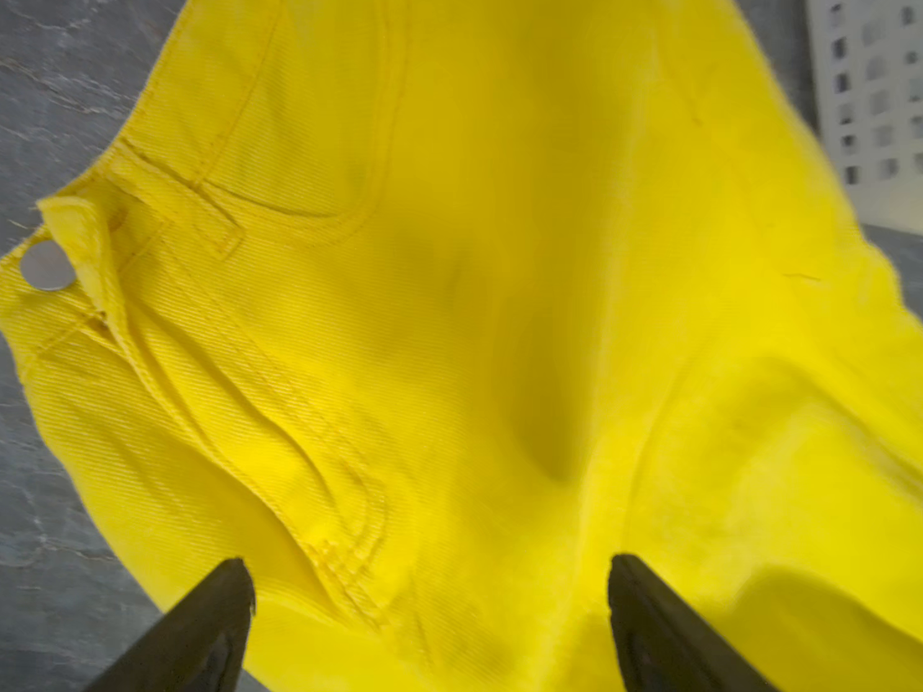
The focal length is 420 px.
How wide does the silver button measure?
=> Approximately 0.015 m
